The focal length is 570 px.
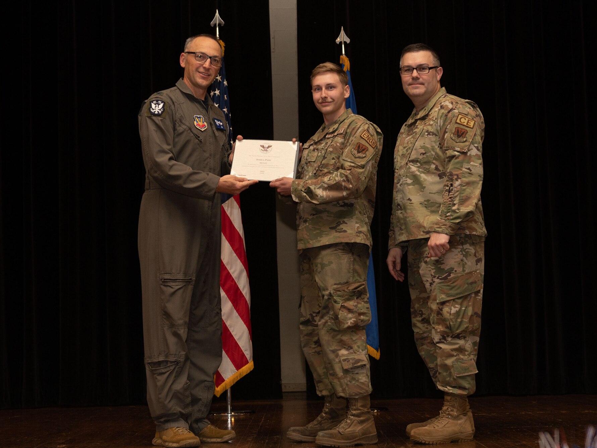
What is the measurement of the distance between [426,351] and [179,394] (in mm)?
1182

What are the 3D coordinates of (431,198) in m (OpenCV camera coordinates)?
(0.63, -0.12, 2.68)

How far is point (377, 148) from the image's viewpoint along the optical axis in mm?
2731

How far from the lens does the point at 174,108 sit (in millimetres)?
2742

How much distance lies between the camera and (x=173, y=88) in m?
2.86

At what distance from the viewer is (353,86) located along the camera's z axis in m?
4.57

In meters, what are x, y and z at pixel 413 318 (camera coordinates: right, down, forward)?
(0.57, 0.47, 2.81)

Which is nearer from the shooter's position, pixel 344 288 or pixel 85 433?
pixel 344 288

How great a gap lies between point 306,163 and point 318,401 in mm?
2169

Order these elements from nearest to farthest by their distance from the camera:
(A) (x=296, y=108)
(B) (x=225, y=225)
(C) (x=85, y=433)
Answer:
(C) (x=85, y=433) → (B) (x=225, y=225) → (A) (x=296, y=108)

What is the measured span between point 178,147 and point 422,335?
149 cm

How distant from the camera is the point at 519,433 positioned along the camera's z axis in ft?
8.97

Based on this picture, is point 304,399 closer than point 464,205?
No

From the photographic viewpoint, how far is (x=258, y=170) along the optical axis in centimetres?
274

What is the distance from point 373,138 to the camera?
271cm

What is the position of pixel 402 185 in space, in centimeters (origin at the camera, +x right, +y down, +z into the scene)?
(50, -19, 276)

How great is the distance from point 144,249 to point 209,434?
942 millimetres

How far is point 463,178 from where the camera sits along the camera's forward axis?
101 inches

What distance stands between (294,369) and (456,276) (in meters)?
2.57

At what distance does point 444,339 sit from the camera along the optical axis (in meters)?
2.57

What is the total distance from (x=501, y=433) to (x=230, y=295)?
6.05 feet

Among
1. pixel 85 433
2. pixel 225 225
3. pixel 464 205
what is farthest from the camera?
pixel 225 225

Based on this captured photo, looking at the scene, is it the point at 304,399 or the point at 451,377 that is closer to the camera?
the point at 451,377
